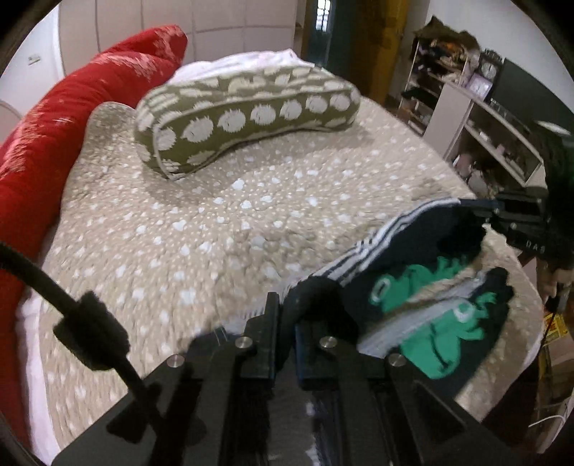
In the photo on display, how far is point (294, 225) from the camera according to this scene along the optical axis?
0.838 ft

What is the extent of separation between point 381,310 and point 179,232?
23.9 centimetres

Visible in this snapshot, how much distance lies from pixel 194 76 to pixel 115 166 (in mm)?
659

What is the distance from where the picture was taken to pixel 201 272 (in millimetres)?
216

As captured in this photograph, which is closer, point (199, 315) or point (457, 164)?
point (199, 315)

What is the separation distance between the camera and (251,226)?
0.25 m

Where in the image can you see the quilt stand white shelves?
(484, 122)

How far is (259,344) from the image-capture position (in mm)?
81

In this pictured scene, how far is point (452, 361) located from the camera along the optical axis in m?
0.16

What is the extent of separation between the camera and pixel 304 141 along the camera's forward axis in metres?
0.36

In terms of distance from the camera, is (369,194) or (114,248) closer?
(114,248)

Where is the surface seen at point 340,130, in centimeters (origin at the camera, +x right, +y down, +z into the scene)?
(11.3, -22.3, 39.7)

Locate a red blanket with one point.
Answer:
(72, 125)

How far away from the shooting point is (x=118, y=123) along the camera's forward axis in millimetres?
331

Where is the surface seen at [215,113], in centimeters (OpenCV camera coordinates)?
(-9.4, -17.3, 25.2)

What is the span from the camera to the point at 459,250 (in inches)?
8.74

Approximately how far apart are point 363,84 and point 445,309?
116.54 inches

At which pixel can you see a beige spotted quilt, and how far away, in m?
[222, 222], 0.254 m

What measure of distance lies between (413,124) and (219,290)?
2.37 metres

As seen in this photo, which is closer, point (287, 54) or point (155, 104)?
point (155, 104)
